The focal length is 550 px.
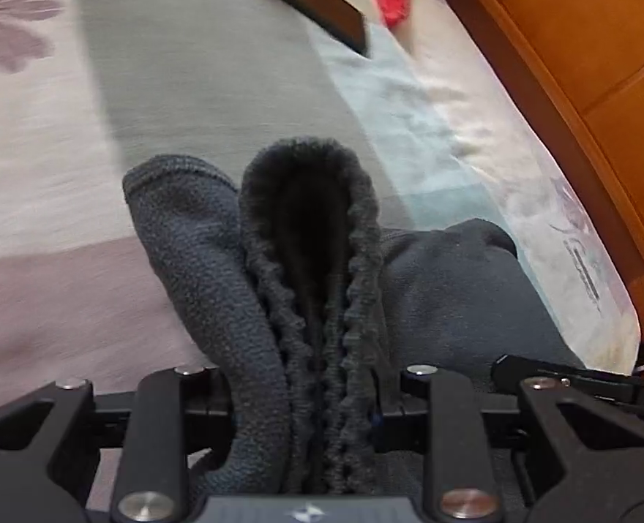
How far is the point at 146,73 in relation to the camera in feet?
1.092

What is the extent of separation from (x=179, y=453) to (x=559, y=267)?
612 millimetres

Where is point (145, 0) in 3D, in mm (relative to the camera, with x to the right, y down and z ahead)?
(-134, -196, 364)

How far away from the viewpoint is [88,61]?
0.999 feet

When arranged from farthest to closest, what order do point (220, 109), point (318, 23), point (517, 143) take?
point (517, 143)
point (318, 23)
point (220, 109)

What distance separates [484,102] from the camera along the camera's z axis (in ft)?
2.360

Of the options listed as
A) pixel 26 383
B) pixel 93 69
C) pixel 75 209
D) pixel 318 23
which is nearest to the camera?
pixel 26 383

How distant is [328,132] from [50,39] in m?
0.229

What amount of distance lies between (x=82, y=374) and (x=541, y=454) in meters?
0.203

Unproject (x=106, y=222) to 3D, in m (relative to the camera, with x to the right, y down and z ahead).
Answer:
(-0.112, -0.019, 0.268)

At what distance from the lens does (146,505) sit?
6.4cm

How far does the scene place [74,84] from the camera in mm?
291

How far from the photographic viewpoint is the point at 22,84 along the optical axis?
267 millimetres

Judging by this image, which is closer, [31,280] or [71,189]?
[31,280]

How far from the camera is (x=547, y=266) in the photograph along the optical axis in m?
0.587

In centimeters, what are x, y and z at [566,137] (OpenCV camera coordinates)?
(39.8, -19.4, 80.9)

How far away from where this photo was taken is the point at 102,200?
27.2 cm

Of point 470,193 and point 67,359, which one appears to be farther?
point 470,193

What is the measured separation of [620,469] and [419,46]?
2.269ft

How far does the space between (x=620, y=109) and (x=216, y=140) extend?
702 mm

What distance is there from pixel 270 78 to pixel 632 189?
0.635 m

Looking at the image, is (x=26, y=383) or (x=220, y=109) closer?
(x=26, y=383)

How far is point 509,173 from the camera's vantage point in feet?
2.115
